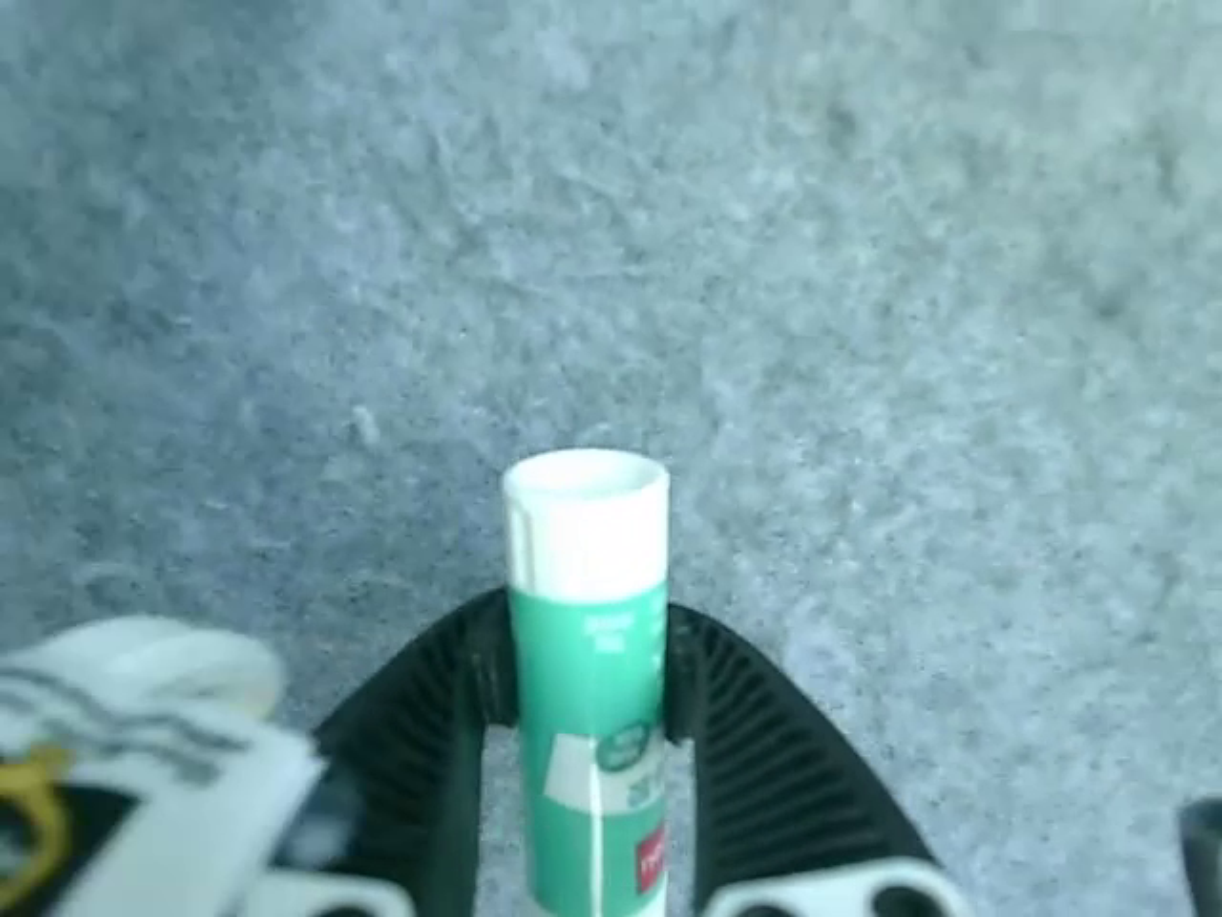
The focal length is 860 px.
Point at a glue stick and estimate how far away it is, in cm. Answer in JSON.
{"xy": [587, 554], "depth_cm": 10.7}
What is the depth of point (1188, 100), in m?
0.137
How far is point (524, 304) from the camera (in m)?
0.149
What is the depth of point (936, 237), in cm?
14.5
